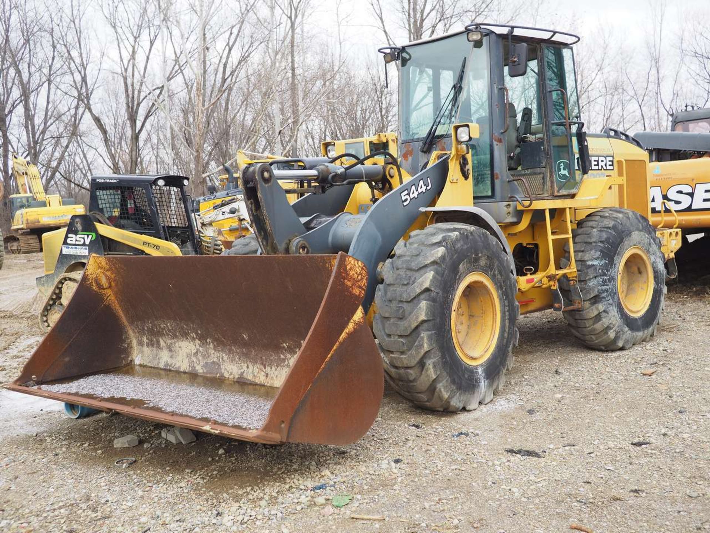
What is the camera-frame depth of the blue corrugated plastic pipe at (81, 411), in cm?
459.8
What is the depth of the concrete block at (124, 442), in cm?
410.9
